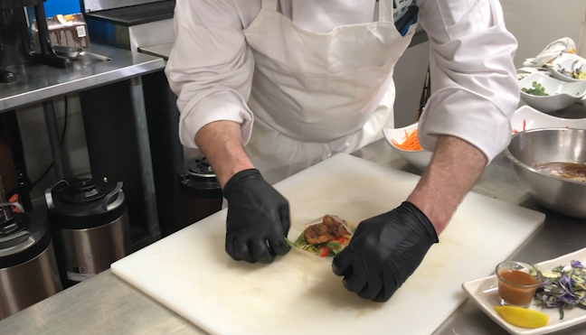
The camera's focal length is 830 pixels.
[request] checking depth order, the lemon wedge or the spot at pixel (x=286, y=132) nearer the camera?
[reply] The lemon wedge
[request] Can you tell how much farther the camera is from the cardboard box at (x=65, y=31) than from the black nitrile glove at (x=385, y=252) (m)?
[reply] Around 0.92 m
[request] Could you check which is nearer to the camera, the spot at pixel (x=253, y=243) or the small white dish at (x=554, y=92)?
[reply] The spot at pixel (x=253, y=243)
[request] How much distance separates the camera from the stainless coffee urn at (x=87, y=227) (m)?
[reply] Around 2.02 m
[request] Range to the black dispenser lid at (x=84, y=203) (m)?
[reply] Around 2.04 m
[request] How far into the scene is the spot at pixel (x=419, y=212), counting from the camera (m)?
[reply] Around 1.33 m
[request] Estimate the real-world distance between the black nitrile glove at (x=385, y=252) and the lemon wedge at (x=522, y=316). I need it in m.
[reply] Around 0.22 m
